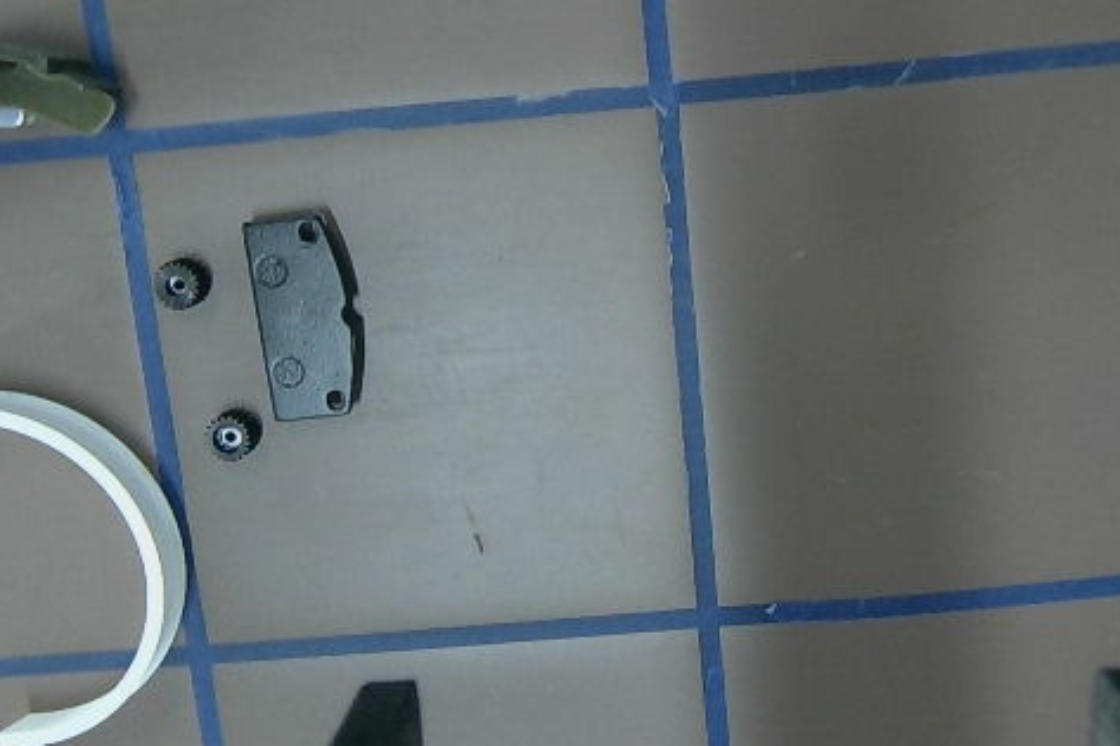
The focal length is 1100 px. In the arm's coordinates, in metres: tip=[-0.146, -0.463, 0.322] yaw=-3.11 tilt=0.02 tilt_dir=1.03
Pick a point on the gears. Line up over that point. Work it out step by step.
Gears: at (181, 285)
Where the gripper would land: (705, 334)
Gap right in the picture ≈ -0.230 m
Gap up in the picture ≈ 0.027 m
Picture right, in the arm's axes = (cos(yaw), sin(yaw)) = (cos(-3.11), sin(-3.11)) = (-1.000, -0.032)
Picture up, in the arm's axes = (-sin(yaw), cos(yaw)) = (0.032, -1.000)
Move = gap right × picture right + gap up × picture up = -0.230 × (-1.000, -0.032) + 0.027 × (0.032, -1.000) = (0.231, -0.020) m
Target = tip + move = (-0.146, -0.463) + (0.231, -0.020) = (0.085, -0.483) m
Distance to move = √(0.231² + (-0.020)²) = 0.232 m
Already lined up (within 0.02 m)? 0.232 ≥ 0.02, so no
